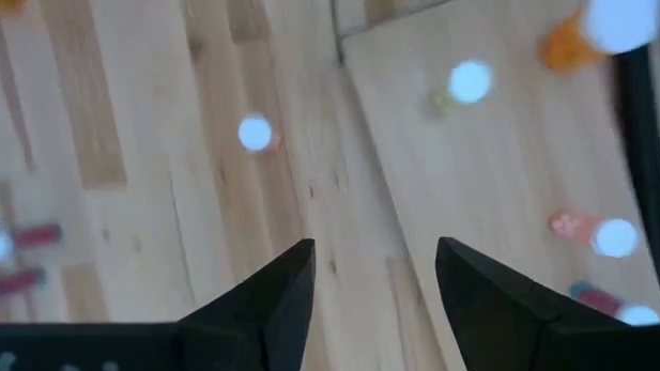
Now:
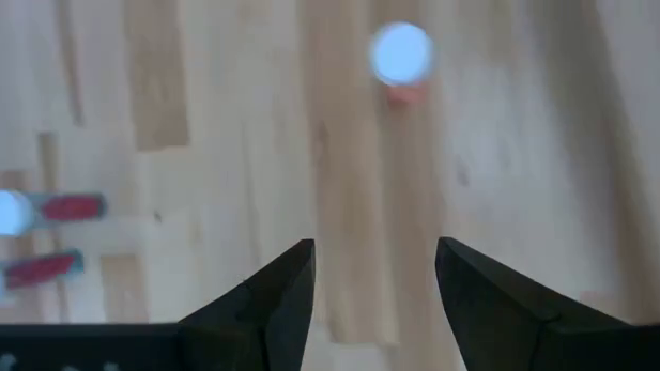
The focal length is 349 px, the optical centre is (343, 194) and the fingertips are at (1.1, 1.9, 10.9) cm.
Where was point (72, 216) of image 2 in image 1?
[36, 242]
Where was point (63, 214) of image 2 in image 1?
[30, 241]
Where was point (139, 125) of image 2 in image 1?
[84, 169]
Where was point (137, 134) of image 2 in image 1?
[82, 175]
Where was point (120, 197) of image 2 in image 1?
[72, 224]
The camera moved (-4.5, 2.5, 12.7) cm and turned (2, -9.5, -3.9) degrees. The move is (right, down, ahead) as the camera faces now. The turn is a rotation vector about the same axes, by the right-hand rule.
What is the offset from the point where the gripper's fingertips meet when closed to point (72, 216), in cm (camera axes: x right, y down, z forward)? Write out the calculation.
Match in image 1: (36, 242)
Lens distortion: small
Corrected for the turn = (36, 242) rotated by (-2, 9.5, 3.9) degrees = (123, 231)
Shift in x = 123 - 72 = 51 px
Pixels from centre = 123 - 343 = -220 px
Depth = (focal length × move right - pixels from centre × move ahead) / shift = (349 × (-4.5) - (-220) × 12.7) / 51 = (-1570.5 - (-2794)) / 51 = 1223.5 / 51 = 24.0 cm
Right of the camera ≈ -18.9 cm
Down from the camera ≈ 1.5 cm
From the fingertips = (right, down, depth) - fingertips = (-18.9, 1.5, 24.0) - (1.1, 1.9, 10.9) = (-20.0, -0.4, 13.1) cm
Would the fingertips close on that exact spot? no
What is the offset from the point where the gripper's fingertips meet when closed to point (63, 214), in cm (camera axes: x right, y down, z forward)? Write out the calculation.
Match in image 1: (30, 241)
Lens distortion: small
Corrected for the turn = (30, 241) rotated by (-2, 9.5, 3.9) degrees = (118, 230)
Shift in x = 118 - 63 = 55 px
Pixels from centre = 118 - 343 = -225 px
Depth = (focal length × move right - pixels from centre × move ahead) / shift = (349 × (-4.5) - (-225) × 12.7) / 55 = (-1570.5 - (-2857.5)) / 55 = 1287 / 55 = 23.4 cm
Right of the camera ≈ -19.0 cm
Down from the camera ≈ 1.4 cm
From the fingertips = (right, down, depth) - fingertips = (-19.0, 1.4, 23.4) - (1.1, 1.9, 10.9) = (-20.1, -0.5, 12.5) cm
Would the fingertips close on that exact spot? no
